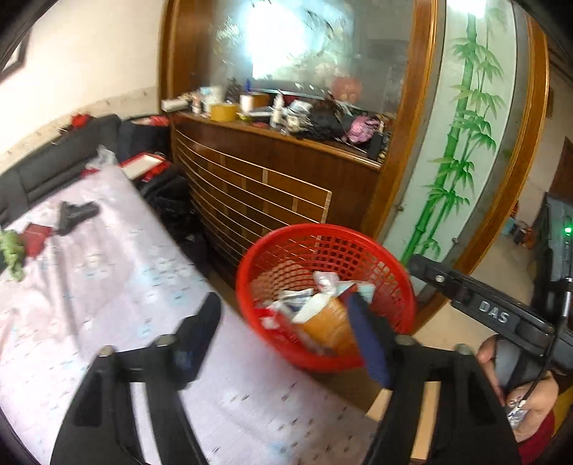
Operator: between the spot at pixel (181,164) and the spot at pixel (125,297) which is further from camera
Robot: The spot at pixel (181,164).
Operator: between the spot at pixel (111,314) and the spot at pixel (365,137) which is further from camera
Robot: The spot at pixel (365,137).
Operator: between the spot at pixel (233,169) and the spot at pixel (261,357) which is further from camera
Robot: The spot at pixel (233,169).
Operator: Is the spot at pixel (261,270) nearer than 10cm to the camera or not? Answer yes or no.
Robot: No.
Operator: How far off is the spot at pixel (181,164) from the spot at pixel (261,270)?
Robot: Approx. 101.8cm.
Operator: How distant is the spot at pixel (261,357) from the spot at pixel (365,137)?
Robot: Approx. 49.1cm.
